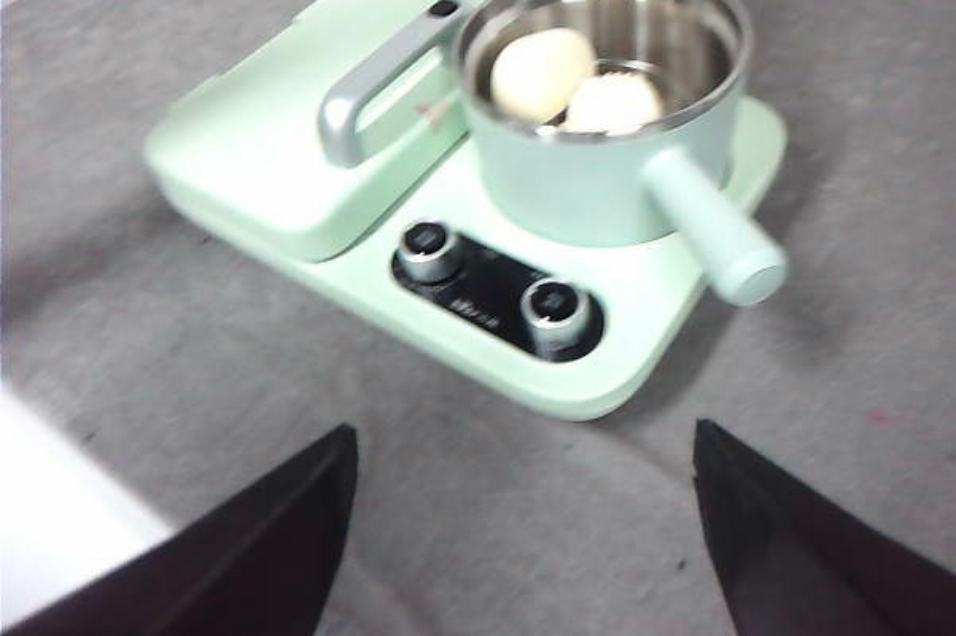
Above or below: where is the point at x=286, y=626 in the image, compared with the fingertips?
below
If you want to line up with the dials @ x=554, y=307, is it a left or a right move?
right
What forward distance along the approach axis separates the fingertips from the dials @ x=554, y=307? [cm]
22.7
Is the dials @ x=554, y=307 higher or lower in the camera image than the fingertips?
higher
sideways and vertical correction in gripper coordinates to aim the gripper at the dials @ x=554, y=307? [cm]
1.6 to the right, 7.4 down
